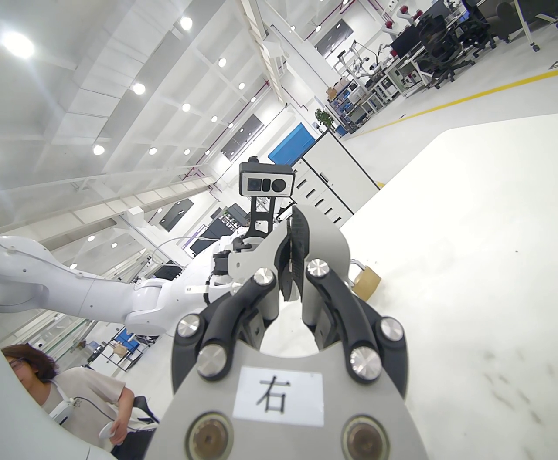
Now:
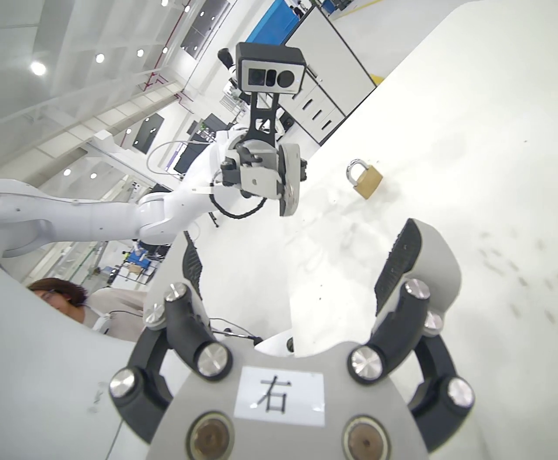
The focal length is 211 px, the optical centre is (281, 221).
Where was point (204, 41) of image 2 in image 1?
[240, 149]
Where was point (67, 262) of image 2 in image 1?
[56, 328]
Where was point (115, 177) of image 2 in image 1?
[134, 249]
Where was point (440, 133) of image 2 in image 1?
[433, 239]
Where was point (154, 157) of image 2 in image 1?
[175, 236]
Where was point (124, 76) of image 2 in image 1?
[168, 167]
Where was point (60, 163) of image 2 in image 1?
[88, 229]
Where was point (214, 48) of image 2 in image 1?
[247, 155]
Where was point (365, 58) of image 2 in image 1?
[371, 169]
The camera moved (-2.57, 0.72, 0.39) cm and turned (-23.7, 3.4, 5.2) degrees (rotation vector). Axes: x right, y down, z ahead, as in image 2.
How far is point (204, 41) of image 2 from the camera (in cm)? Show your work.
Match in image 1: (240, 149)
Lens distortion: too large to triangulate
Estimated depth ≈ 459.7 cm
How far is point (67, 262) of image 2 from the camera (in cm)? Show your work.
Match in image 1: (56, 328)
Lens distortion: too large to triangulate
Estimated depth ≈ 395.5 cm
